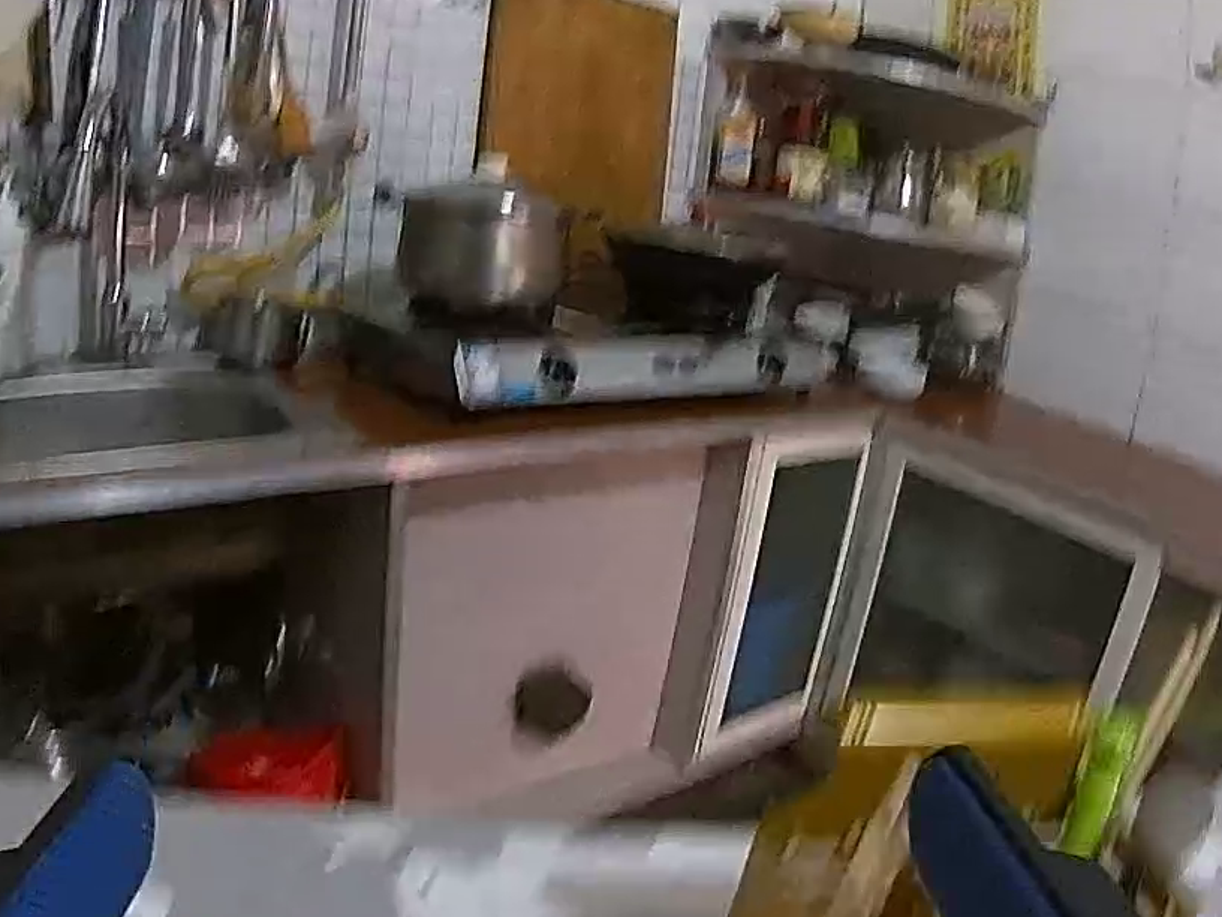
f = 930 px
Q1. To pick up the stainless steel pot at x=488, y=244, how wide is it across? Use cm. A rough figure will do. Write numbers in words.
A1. twenty-three centimetres

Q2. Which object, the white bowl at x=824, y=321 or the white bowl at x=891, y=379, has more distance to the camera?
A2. the white bowl at x=824, y=321

